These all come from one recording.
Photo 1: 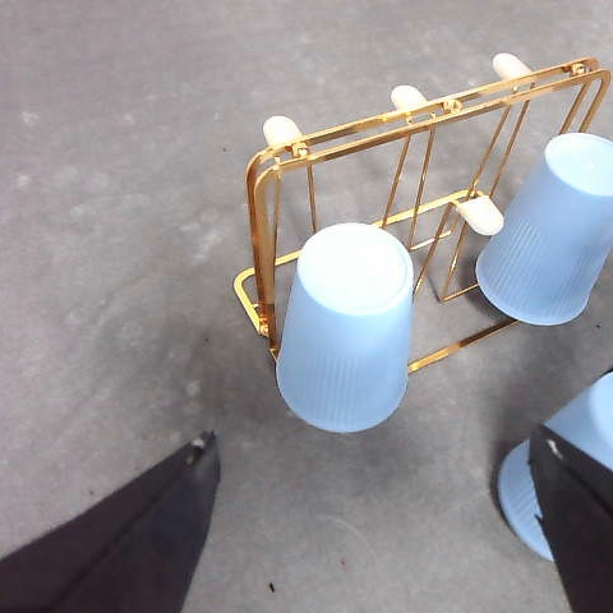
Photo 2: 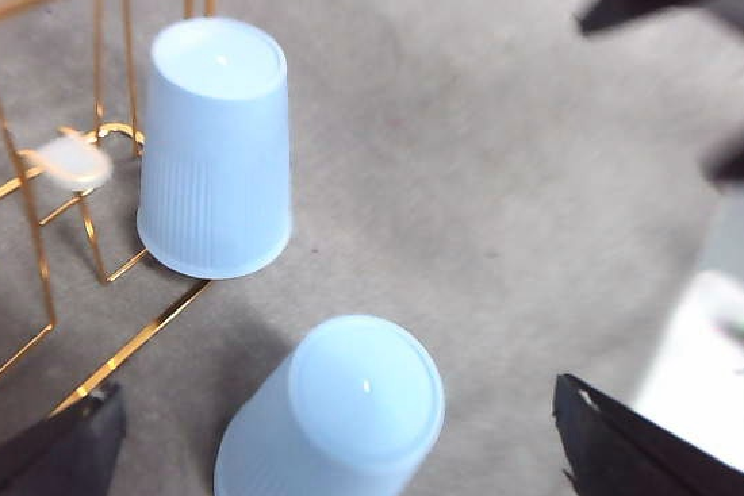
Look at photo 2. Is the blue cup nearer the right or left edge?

Left

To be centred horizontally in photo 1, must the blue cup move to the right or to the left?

Left

